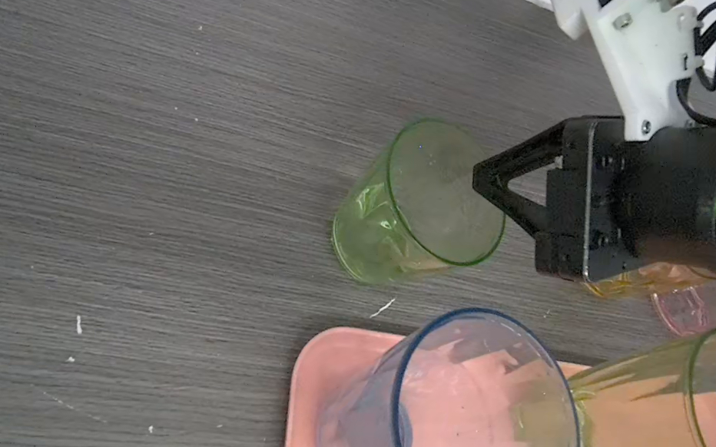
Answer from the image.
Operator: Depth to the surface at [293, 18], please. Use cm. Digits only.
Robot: 41.8
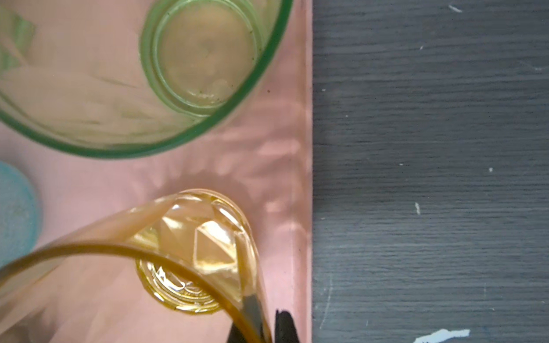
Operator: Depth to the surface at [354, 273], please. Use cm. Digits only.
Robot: 16.7
